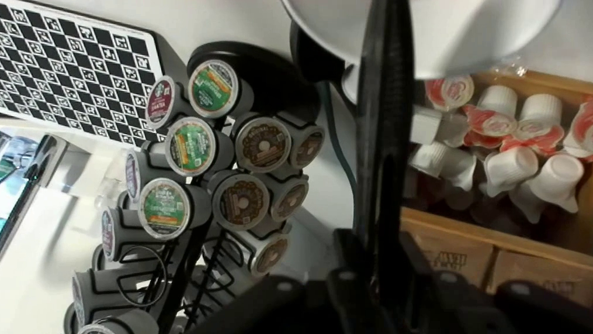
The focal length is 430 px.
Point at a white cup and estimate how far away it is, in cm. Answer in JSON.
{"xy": [554, 183], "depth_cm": 34.4}
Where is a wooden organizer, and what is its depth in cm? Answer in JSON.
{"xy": [421, 223], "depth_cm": 29.9}
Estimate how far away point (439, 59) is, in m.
0.162
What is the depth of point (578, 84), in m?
0.314
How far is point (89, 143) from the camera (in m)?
0.920
